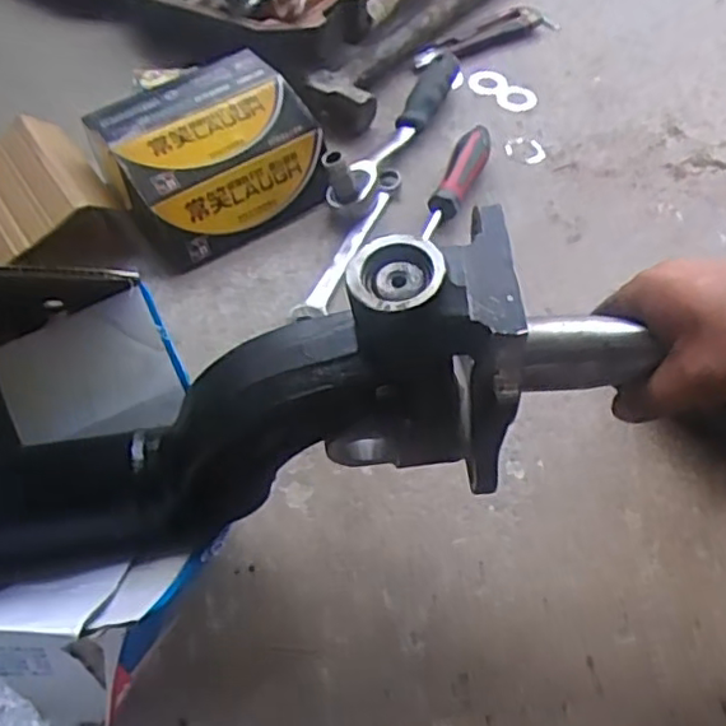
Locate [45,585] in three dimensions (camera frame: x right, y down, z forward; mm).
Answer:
(-185, 129, 440)

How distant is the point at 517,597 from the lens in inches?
19.31

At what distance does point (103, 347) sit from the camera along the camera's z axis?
1.634ft

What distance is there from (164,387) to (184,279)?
0.174m

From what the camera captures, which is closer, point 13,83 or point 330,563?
point 330,563

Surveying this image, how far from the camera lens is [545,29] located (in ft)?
2.846

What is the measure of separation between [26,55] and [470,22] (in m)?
0.492

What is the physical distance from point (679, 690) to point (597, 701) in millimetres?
51

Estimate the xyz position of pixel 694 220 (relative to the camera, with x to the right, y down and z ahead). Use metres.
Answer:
(0.306, -0.131, 0.697)

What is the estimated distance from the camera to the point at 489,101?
0.797 meters

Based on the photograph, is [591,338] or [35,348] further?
[35,348]

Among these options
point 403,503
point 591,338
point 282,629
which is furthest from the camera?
point 403,503

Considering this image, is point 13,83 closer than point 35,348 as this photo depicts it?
No

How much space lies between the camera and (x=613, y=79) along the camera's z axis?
0.814 meters

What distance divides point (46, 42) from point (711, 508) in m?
0.811

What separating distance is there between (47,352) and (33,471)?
83 mm

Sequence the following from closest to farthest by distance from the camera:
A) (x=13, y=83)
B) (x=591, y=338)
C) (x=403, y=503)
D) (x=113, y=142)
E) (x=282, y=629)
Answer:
(x=591, y=338) → (x=282, y=629) → (x=403, y=503) → (x=113, y=142) → (x=13, y=83)

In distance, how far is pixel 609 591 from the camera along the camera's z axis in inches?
19.44

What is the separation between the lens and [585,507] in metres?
0.532

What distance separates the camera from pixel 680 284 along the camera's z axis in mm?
380

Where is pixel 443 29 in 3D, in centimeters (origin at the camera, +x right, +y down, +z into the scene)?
(9.0, -36.9, 83.8)

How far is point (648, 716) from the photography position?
44.8cm

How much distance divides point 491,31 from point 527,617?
643 mm
